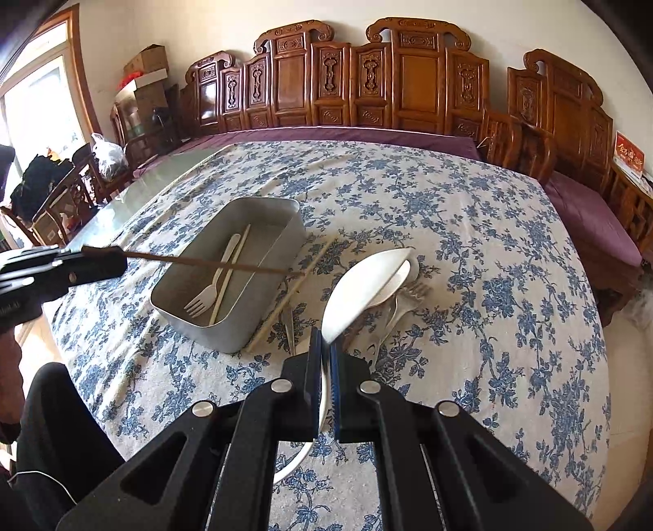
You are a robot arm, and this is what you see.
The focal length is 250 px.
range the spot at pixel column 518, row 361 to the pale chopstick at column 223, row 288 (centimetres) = 35.5
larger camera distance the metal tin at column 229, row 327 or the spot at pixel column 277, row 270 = spot at pixel column 277, row 270
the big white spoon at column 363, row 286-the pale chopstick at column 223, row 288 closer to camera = big white spoon
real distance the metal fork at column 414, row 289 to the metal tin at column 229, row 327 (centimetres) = 20.1
